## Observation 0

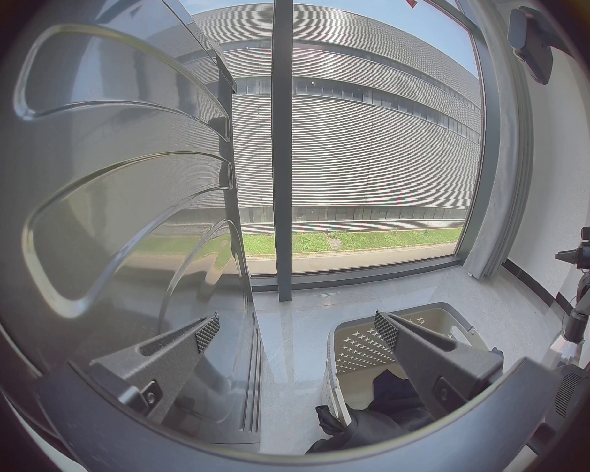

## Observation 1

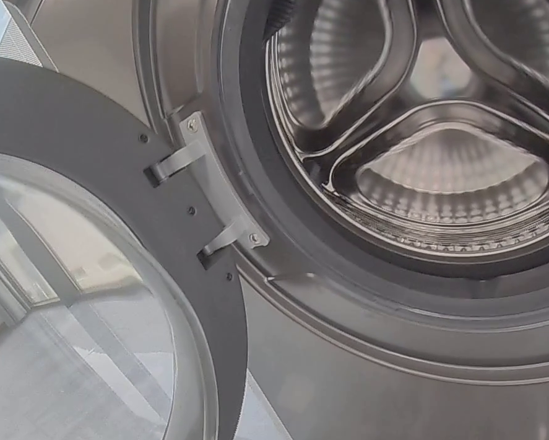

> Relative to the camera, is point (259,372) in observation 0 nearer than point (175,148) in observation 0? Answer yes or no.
No.
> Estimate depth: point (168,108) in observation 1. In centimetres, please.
27.2 cm.
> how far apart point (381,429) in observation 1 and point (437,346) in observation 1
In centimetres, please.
17.5 cm.
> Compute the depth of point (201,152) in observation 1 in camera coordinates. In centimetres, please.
27.6 cm.
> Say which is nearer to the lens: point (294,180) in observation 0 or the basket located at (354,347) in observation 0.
The basket located at (354,347) in observation 0.
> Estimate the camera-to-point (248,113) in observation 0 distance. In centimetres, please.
55.8 cm.
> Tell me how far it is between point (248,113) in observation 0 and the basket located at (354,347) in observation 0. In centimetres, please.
88.4 cm.
